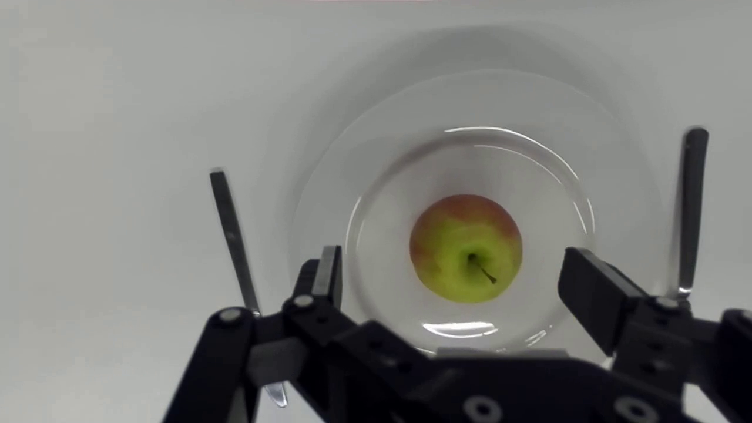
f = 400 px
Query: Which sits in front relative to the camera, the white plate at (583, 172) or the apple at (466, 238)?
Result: The apple.
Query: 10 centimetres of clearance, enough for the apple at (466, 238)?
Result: yes
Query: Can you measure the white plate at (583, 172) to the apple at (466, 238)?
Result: They're about 112 millimetres apart.
